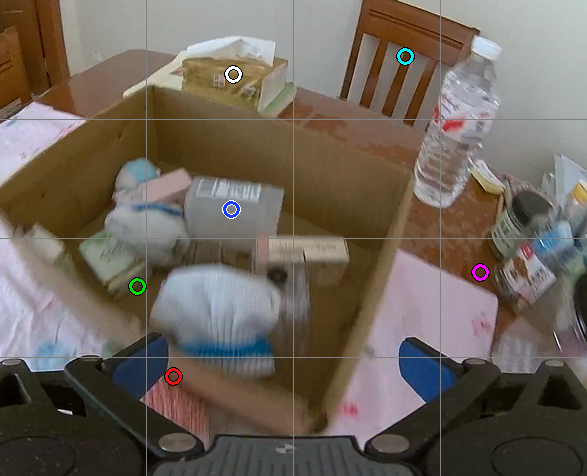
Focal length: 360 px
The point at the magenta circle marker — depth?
approx. 0.379 metres
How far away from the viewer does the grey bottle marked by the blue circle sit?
approx. 0.301 metres
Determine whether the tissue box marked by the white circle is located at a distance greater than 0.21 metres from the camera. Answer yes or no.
yes
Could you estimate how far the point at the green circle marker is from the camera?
approx. 0.298 metres
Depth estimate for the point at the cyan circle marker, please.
approx. 1.038 metres
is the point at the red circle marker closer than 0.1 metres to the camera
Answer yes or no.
no
